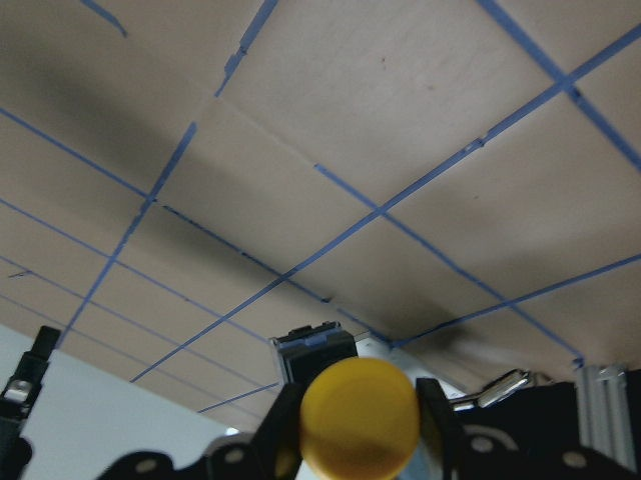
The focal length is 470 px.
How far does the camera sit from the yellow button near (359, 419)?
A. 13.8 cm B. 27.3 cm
A. 13.8 cm
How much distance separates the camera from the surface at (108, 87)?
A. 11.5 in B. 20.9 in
B. 20.9 in
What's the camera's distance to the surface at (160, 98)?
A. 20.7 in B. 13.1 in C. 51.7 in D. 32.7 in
A. 20.7 in
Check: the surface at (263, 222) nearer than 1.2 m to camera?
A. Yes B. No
A. Yes
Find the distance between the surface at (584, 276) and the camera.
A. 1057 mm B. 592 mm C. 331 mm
B. 592 mm
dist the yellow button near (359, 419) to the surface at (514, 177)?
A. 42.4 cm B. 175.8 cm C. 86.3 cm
A. 42.4 cm
